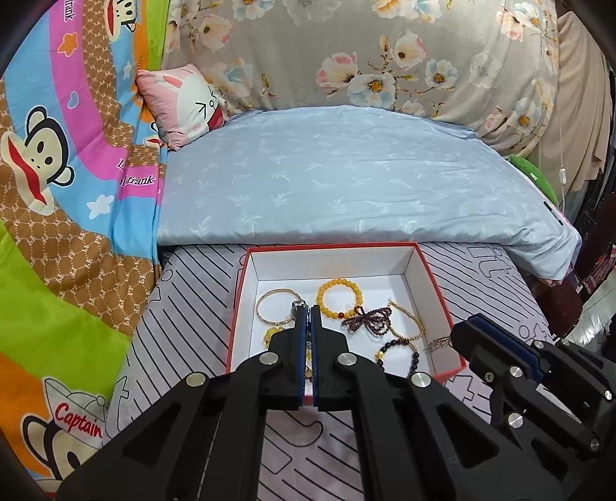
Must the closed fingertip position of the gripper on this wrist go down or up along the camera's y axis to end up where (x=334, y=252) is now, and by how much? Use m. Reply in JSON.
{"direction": "up", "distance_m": 0.032}

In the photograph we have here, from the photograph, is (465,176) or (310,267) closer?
(310,267)

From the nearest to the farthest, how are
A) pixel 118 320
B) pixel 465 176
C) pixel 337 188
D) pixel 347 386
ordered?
pixel 347 386 < pixel 118 320 < pixel 337 188 < pixel 465 176

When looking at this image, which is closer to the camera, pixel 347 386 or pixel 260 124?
pixel 347 386

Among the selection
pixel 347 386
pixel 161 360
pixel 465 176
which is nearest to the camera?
pixel 347 386

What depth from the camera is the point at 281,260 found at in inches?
12.41

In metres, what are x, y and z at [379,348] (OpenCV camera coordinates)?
(0.086, 0.119, 0.261)

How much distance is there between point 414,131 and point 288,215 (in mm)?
748

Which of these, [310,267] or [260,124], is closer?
[310,267]

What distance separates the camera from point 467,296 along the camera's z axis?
30.5cm

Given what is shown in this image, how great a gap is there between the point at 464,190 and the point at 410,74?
674 mm

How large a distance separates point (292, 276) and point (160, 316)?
20.6 cm

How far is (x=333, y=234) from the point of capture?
14.54 inches

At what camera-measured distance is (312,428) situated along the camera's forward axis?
0.642 ft

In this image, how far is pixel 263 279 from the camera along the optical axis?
339mm

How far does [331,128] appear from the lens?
770 mm

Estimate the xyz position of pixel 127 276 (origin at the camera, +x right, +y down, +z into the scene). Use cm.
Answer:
(-32.6, 4.7, 33.5)

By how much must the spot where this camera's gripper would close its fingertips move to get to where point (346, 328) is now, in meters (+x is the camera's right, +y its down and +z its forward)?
(0.048, 0.064, 0.153)

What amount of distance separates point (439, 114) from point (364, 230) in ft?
3.217

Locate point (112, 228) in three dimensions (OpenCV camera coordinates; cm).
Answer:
(-36.6, -4.0, 33.2)

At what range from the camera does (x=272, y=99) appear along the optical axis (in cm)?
89.2

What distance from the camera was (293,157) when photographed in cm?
57.2

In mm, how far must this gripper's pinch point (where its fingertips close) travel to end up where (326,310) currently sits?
175

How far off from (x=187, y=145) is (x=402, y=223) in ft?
2.418

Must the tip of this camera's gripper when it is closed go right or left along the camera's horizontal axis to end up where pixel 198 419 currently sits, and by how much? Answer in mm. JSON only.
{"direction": "left", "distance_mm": 32}

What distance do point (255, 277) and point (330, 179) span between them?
27.8 cm

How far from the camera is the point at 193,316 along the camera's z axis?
292 mm
